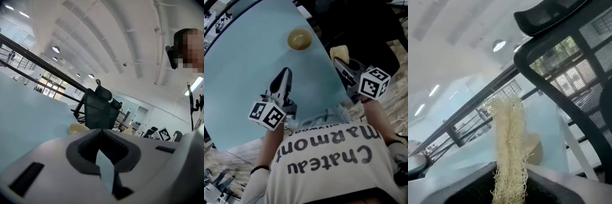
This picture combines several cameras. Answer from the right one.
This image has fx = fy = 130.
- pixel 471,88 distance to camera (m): 5.90
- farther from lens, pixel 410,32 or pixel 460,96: pixel 460,96
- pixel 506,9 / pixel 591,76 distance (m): 5.00
